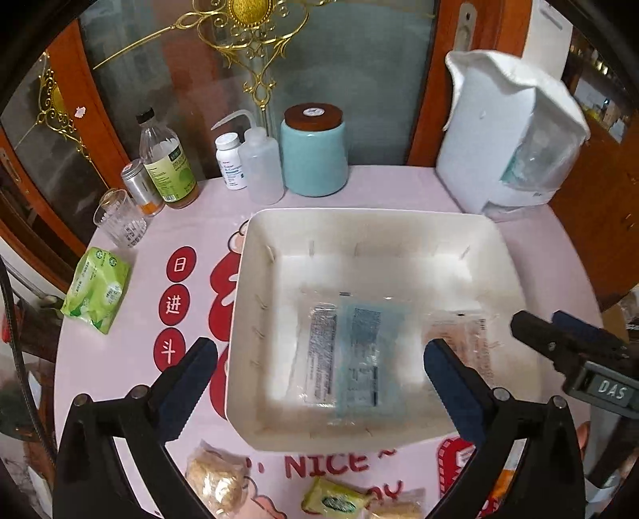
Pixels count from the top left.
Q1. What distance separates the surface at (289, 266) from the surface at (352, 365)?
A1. 15.7 centimeters.

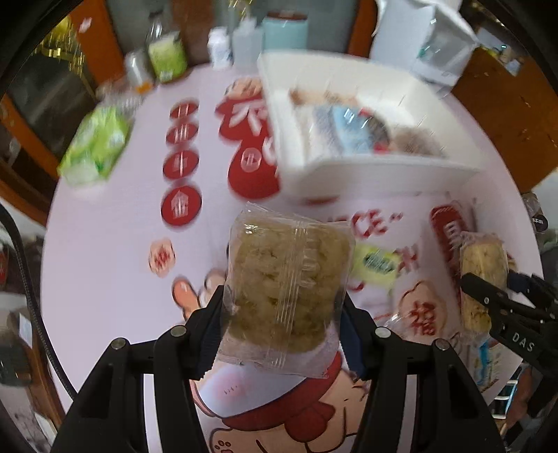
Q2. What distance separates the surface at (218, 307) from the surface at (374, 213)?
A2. 22.6 centimeters.

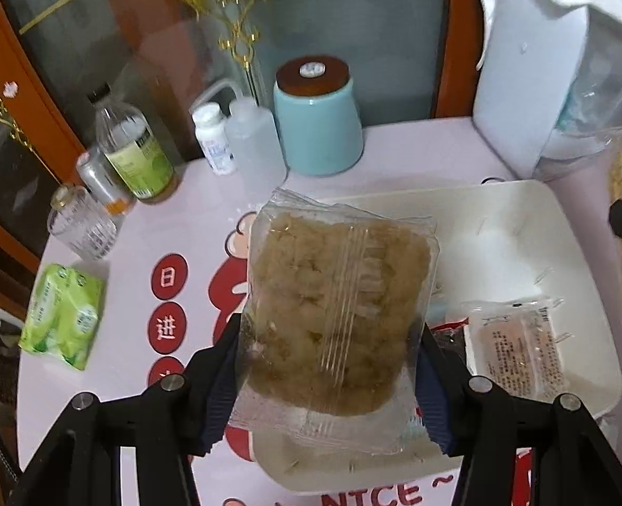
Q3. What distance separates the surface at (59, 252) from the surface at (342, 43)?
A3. 56.3 centimeters.

